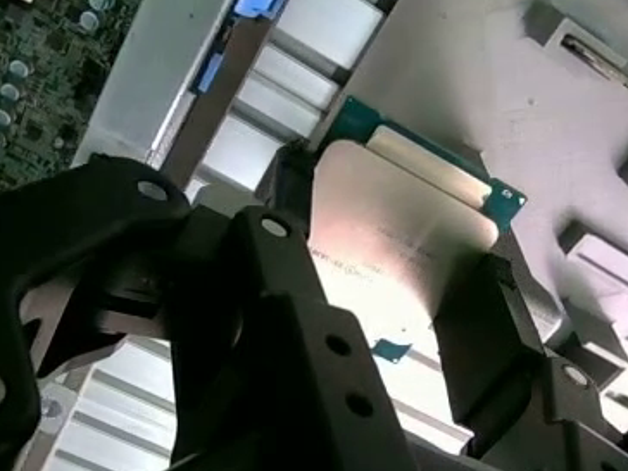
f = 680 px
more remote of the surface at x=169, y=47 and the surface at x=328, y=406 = the surface at x=169, y=47
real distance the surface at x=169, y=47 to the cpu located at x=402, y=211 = 6.6 centimetres
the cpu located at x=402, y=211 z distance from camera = 14.6 centimetres
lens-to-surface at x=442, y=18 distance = 31.4 centimetres
